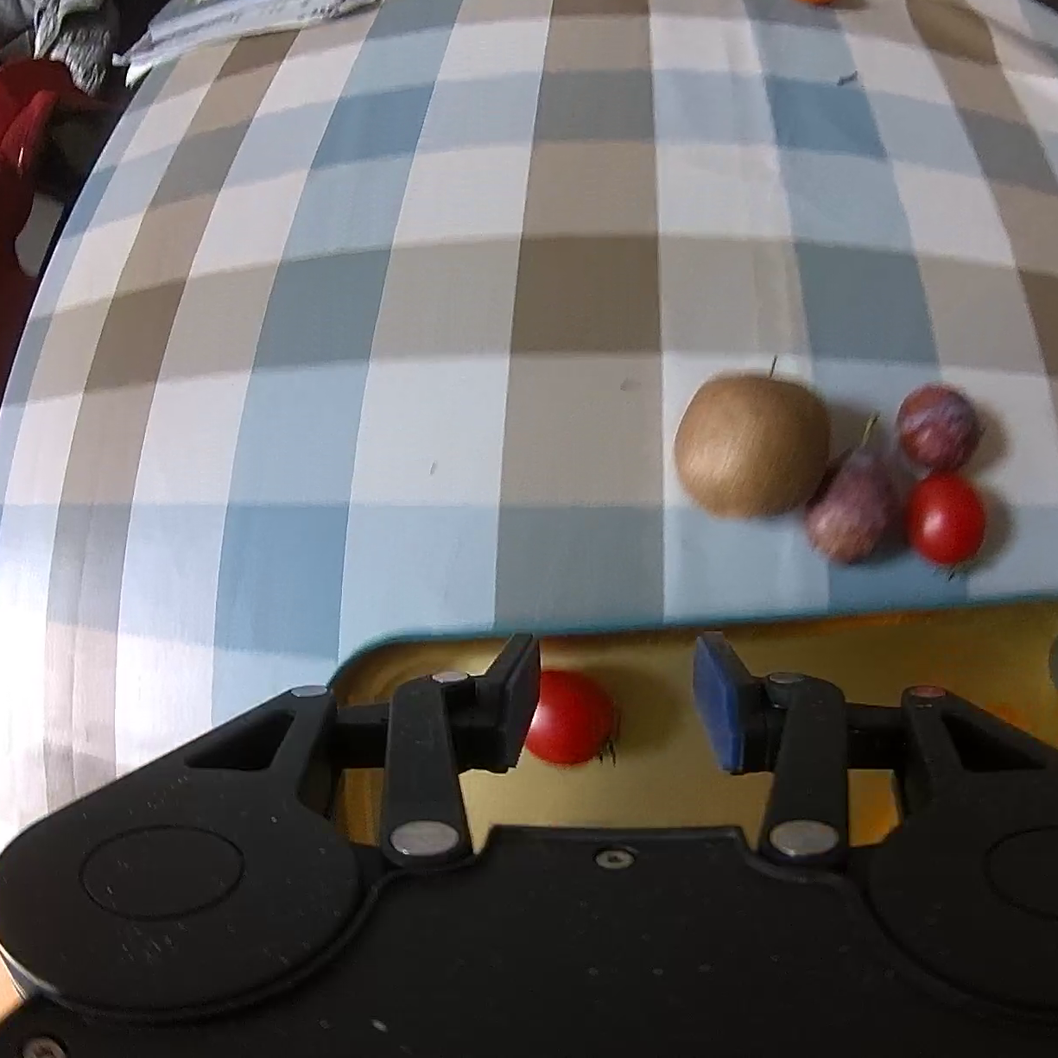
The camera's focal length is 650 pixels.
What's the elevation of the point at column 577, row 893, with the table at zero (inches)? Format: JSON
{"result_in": 7.2}
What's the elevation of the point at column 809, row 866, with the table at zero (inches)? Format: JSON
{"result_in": 7.1}
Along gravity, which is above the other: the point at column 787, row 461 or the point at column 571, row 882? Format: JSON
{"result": "point at column 571, row 882"}
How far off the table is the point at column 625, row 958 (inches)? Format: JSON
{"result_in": 7.5}
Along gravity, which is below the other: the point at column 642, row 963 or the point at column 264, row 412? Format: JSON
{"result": "point at column 264, row 412"}
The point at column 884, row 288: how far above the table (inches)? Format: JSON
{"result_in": 0.0}
